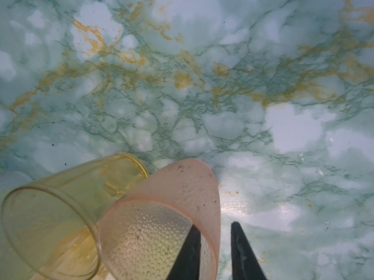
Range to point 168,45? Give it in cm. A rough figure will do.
about 15 cm
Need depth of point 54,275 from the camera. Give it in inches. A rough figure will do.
about 5 in
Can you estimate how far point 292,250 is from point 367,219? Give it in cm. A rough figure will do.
about 7 cm
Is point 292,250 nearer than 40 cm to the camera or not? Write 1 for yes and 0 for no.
1
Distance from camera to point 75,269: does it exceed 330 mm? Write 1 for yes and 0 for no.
0
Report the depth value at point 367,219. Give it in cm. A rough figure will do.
about 14 cm
